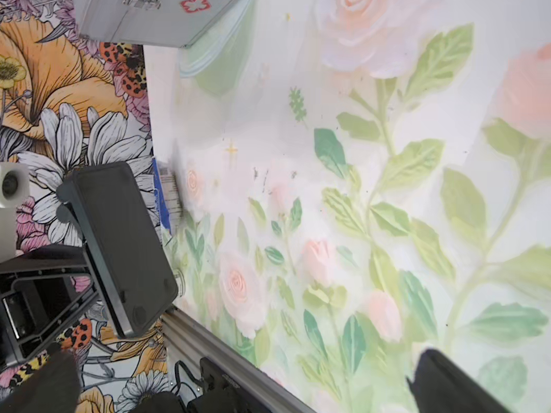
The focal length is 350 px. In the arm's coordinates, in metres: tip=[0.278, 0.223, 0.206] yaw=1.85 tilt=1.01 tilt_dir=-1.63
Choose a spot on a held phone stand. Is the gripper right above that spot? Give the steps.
Held phone stand: pixel (122, 248)
Where the gripper would land: (531, 222)
Offset right in the image ≈ -0.167 m
Offset up in the image ≈ -0.030 m
Image right, in the arm's axes = (cos(yaw), sin(yaw)) = (cos(1.85), sin(1.85)) = (-0.276, 0.961)
Image up, in the arm's axes = (-sin(yaw), cos(yaw)) = (-0.961, -0.276)
Move = offset right × image right + offset up × image up = -0.167 × (-0.276, 0.961) + (-0.030) × (-0.961, -0.276) = (0.075, -0.152) m
Target = tip + move = (0.278, 0.223) + (0.075, -0.152) = (0.353, 0.071) m
Length of the move = √(0.075² + (-0.152)²) = 0.169 m
Lined up (within 0.02 m)? 0.169 ≥ 0.02, so no
